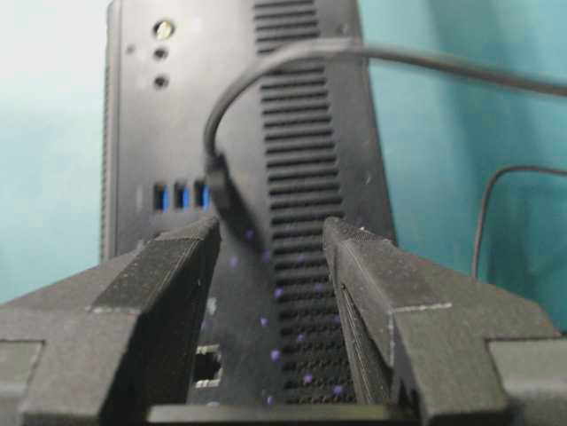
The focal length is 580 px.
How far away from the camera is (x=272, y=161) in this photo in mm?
237

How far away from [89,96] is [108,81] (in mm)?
214

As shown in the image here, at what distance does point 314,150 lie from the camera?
241mm

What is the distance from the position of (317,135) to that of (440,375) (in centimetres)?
17.8

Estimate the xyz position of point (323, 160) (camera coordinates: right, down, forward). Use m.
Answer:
(0.018, -0.026, 0.239)

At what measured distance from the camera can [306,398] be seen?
0.204 meters

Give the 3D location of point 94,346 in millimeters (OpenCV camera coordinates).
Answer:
(-25, 17, 79)

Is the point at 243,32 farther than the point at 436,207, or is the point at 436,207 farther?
the point at 436,207

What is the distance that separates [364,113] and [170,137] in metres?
0.083

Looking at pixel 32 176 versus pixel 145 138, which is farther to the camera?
pixel 32 176

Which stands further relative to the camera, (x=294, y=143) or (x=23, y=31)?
(x=23, y=31)

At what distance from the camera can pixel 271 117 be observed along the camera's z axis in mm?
245

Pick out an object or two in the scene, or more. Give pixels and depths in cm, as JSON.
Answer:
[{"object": "black vented PC box", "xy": [301, 133], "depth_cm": 24.2}]

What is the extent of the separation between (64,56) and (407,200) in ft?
0.977

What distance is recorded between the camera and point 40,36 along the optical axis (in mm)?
477

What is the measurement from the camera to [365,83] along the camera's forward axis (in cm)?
25.1

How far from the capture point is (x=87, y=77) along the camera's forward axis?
0.459 meters

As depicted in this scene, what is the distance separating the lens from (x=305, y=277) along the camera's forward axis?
21.9 centimetres
